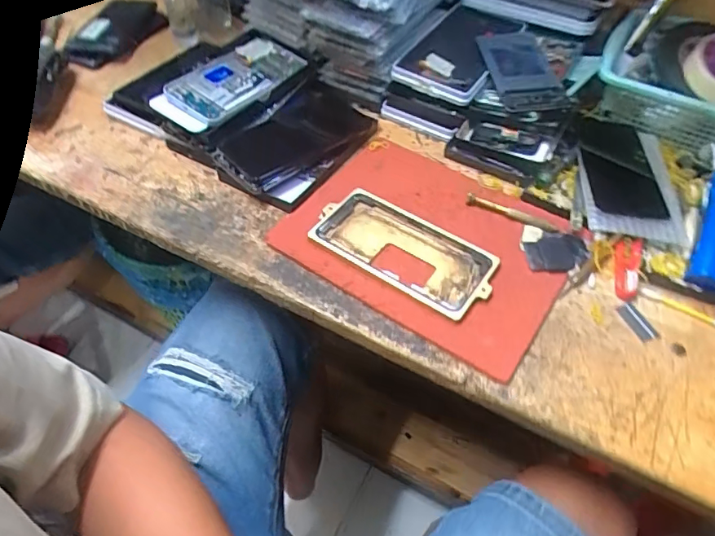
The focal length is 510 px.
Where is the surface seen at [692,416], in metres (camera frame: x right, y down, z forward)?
(0.254, 0.113, 0.387)

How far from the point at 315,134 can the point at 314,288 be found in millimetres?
282

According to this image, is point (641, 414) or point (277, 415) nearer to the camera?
point (641, 414)

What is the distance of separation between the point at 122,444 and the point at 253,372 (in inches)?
7.04

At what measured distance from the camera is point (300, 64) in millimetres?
569

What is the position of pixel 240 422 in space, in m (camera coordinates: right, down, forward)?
(-0.115, 0.153, 0.505)

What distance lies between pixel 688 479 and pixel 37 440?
1.405 feet

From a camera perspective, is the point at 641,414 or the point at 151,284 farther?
the point at 151,284

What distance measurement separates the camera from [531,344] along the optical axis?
420mm

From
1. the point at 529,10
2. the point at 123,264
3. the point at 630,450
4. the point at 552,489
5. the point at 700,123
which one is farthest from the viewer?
the point at 123,264

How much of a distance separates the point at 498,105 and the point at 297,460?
0.603 m

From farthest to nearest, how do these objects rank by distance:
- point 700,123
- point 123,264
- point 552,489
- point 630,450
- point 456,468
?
point 456,468
point 123,264
point 700,123
point 552,489
point 630,450

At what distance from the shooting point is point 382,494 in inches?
38.95

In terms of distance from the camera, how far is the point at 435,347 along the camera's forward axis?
0.416 m

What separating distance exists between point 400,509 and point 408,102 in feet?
2.492

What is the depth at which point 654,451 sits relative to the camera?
36.8 centimetres

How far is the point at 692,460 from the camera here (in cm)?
36.7

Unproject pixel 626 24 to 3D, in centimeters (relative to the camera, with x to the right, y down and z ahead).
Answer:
(32.5, -29.5, 61.8)

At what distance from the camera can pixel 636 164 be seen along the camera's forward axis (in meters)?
0.593

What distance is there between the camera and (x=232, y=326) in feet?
1.769

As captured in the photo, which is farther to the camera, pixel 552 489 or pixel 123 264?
pixel 123 264

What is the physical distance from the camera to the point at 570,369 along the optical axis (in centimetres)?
41.0

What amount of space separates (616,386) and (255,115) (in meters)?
0.420
